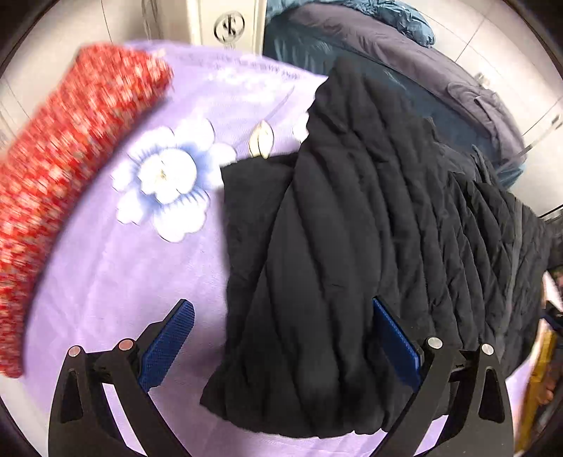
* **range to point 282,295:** 11 cm
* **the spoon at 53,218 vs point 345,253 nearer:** Not in the image
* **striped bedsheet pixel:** Not in the image
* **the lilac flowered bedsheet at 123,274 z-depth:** 15 cm
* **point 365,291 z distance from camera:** 11 cm
